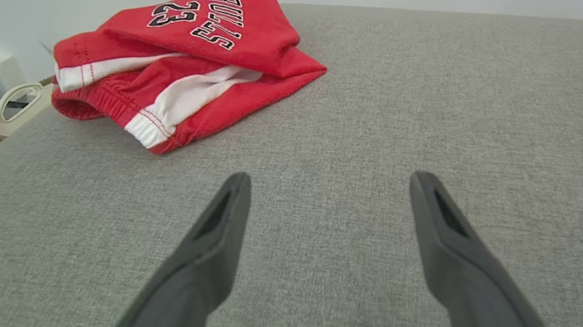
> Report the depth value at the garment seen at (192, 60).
0.241 m.
